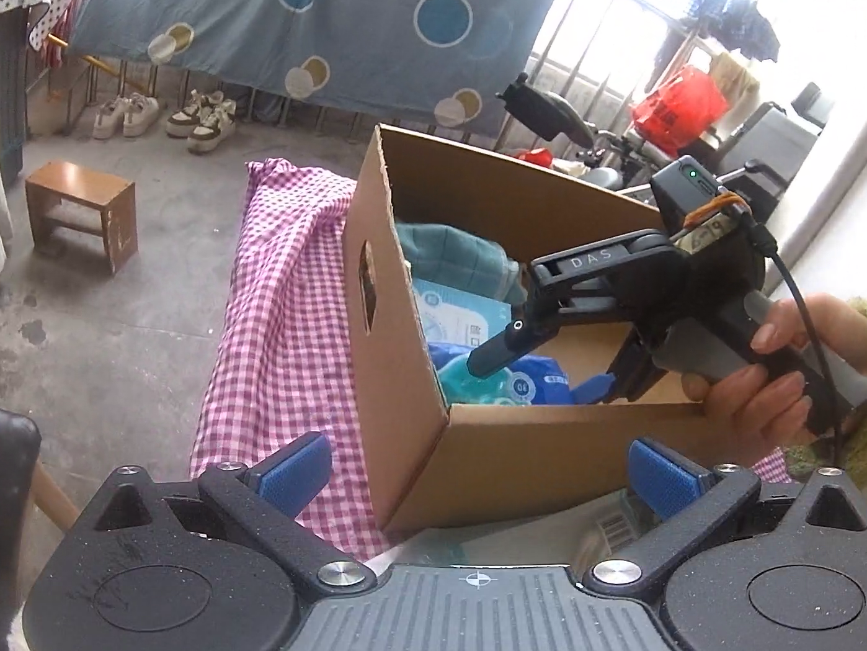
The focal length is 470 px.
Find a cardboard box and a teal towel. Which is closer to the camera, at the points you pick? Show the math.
Cardboard box: pixel (459, 465), depth ~ 19.5 cm
Teal towel: pixel (446, 255), depth ~ 37.7 cm
Depths: 19.5 < 37.7
Answer: cardboard box
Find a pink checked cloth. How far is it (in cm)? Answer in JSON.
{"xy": [280, 381], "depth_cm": 28.4}
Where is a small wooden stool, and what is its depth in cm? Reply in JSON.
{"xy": [122, 229], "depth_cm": 79.5}
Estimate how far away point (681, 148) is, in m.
1.470
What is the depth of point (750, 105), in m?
1.757
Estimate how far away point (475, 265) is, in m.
0.383
